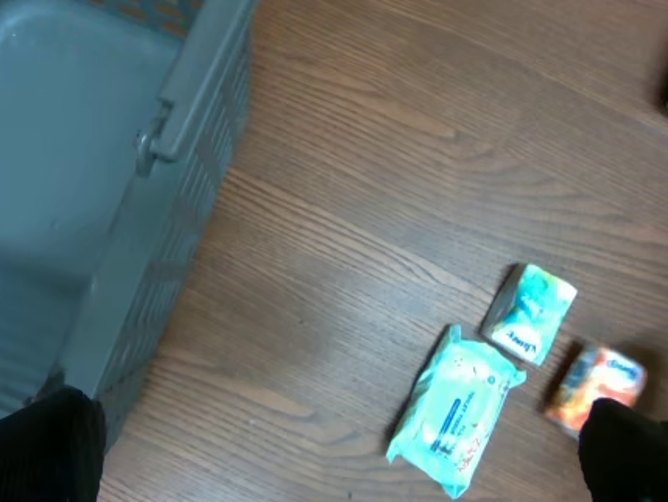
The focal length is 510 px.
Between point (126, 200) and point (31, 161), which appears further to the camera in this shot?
point (31, 161)

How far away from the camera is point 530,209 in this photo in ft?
1.524

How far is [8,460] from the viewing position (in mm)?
74

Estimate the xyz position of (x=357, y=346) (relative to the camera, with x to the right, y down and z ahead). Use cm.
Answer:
(2.1, 8.4, 44.5)

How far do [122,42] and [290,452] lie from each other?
0.380 m

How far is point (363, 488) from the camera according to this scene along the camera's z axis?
437 mm

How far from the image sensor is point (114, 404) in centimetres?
33.8

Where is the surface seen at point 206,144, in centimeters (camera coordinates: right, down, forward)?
(-7.5, -6.3, 29.7)

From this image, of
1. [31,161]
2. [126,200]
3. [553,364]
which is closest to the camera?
[126,200]

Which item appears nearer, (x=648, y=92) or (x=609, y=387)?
(x=609, y=387)

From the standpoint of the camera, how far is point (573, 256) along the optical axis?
46.4 cm

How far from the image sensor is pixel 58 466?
86 millimetres

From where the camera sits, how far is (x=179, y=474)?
0.429 m

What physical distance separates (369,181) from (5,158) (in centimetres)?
30.7

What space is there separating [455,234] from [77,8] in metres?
0.382

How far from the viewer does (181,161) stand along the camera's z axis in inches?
7.41

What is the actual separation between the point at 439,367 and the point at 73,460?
372mm

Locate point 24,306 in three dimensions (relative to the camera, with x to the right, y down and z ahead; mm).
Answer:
(-251, 45, 410)

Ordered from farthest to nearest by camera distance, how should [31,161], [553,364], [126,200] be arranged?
[553,364]
[31,161]
[126,200]

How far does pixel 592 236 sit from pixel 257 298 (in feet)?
1.027

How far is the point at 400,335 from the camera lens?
448 millimetres

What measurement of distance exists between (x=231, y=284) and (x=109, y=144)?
15.6cm
